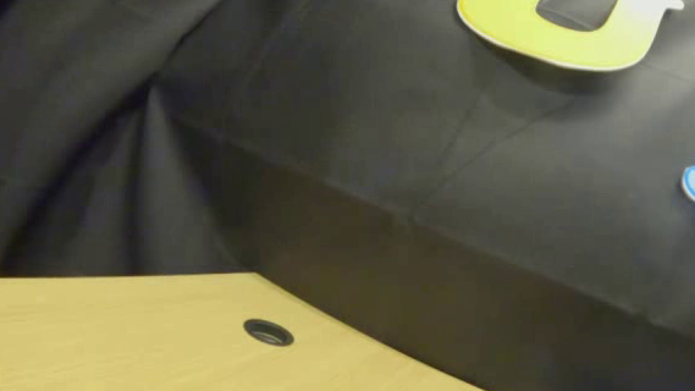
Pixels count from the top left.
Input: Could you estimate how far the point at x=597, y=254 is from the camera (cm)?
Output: Maybe 39.1 cm.
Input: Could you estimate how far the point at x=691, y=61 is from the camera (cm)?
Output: Maybe 40.7 cm.
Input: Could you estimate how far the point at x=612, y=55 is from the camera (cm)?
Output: Maybe 44.2 cm.
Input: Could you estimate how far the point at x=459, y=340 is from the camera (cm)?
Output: Maybe 44.2 cm.
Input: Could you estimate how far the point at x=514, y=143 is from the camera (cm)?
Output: Maybe 46.3 cm.
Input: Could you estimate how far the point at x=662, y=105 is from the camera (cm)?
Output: Maybe 40.4 cm.
